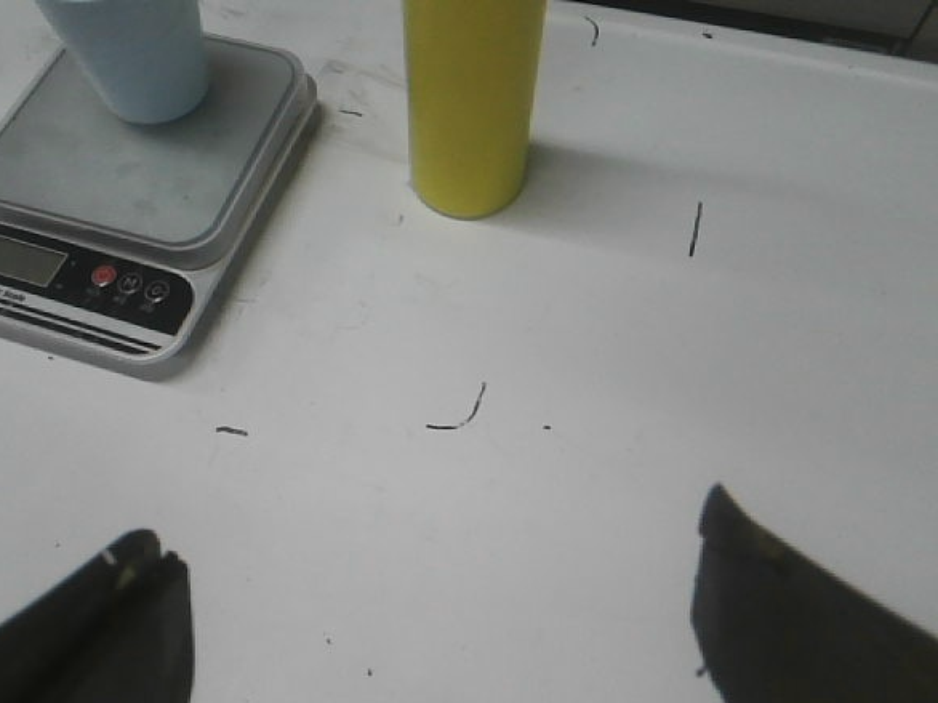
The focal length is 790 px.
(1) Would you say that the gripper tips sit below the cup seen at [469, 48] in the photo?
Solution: yes
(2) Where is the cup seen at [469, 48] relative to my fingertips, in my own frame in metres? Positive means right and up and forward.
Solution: [+0.016, +0.079, +0.265]
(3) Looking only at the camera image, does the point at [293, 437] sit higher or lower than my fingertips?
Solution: higher
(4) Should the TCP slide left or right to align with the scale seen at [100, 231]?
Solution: left
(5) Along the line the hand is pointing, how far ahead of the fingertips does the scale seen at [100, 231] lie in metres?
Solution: 0.286
